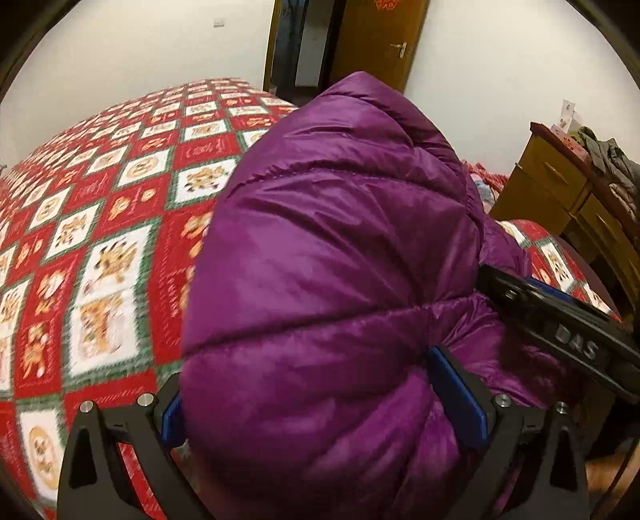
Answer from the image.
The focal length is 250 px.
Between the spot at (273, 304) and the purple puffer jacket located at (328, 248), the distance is 2.3 cm.
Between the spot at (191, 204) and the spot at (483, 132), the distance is 170.1 cm.
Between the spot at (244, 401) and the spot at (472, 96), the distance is 184.8 cm.
